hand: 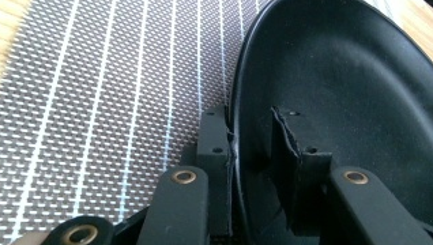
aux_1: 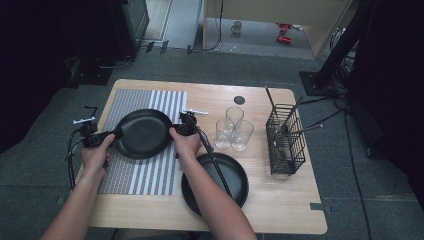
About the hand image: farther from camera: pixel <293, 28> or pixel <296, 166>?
pixel <293, 28>
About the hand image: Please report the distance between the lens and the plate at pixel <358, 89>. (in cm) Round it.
19
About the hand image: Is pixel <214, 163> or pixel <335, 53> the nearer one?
pixel <214, 163>
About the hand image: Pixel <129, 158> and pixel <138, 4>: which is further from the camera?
pixel <138, 4>
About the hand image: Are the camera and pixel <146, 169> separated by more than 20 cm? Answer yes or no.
no
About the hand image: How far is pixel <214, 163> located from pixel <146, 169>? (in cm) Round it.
3
